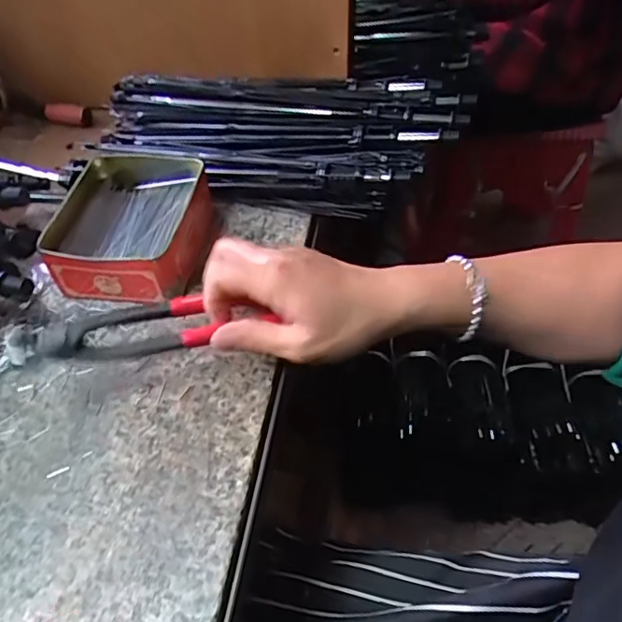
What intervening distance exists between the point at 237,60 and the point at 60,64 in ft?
0.700

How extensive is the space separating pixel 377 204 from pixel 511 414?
0.628 metres

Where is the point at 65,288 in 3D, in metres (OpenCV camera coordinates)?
(-0.183, -0.017, 0.410)

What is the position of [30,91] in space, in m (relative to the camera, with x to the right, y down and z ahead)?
(-0.341, -0.266, 0.668)

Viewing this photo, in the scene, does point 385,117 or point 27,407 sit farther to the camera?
point 385,117

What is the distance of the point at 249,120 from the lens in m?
0.481

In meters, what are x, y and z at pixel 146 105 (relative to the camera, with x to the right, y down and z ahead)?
(-0.152, -0.189, 0.505)

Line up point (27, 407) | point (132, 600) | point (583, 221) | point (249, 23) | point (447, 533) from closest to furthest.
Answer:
point (132, 600), point (27, 407), point (249, 23), point (447, 533), point (583, 221)

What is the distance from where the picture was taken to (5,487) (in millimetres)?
322

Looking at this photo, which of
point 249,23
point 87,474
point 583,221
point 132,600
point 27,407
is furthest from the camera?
point 583,221

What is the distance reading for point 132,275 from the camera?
0.385 m

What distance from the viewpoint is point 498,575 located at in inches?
16.35

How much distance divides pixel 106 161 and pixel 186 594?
33.7 centimetres

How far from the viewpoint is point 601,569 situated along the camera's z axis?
319mm

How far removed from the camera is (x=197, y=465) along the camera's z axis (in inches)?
12.84

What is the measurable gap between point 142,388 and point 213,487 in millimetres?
87

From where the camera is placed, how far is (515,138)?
1.038 metres

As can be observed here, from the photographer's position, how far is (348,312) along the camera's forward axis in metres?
0.324

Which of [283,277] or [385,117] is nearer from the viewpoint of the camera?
[283,277]

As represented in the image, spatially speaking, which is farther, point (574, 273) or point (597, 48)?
point (597, 48)

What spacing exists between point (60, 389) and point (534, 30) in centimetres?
75.4

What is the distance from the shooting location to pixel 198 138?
49.3cm

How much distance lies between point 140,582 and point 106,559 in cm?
2.3
